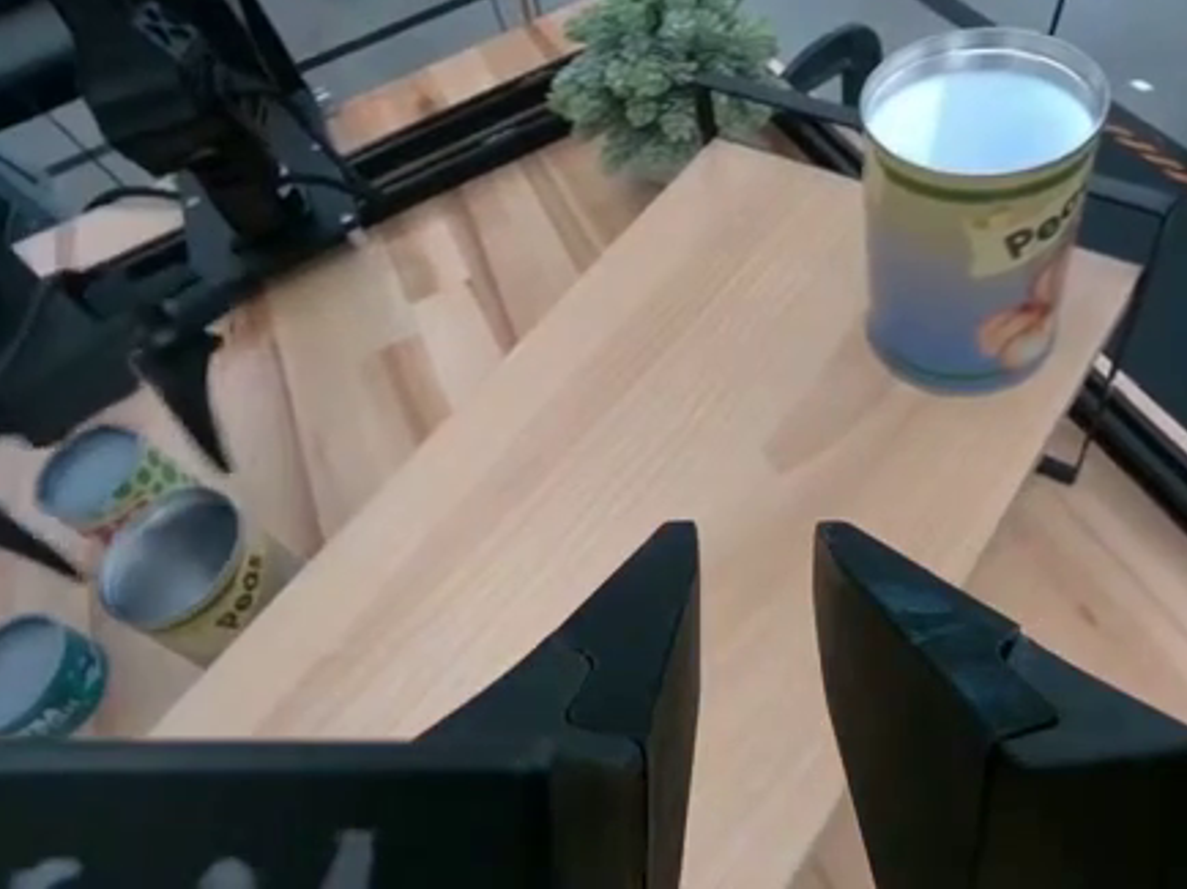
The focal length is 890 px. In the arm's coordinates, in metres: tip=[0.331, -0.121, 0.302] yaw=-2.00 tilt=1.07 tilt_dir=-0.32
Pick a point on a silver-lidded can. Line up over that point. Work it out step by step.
Silver-lidded can: at (192, 570)
Where the gripper would land: (840, 866)
Offset right in the image ~ -0.275 m
Offset up in the image ~ 0.139 m
Image right, in the arm's axes = (cos(yaw), sin(yaw)) = (cos(-2.00), sin(-2.00)) = (-0.416, -0.909)
Image up, in the arm's axes = (-sin(yaw), cos(yaw)) = (0.909, -0.416)
Move = offset right * image right + offset up * image up = -0.275 * (-0.416, -0.909) + 0.139 * (0.909, -0.416) = (0.241, 0.192) m
New position = tip + move = (0.331, -0.121) + (0.241, 0.192) = (0.572, 0.071) m
Distance to move = sqrt(0.241**2 + 0.192**2) = 0.308 m
Lined up before moving (within 0.02 m)? 0.308 >= 0.02, so no
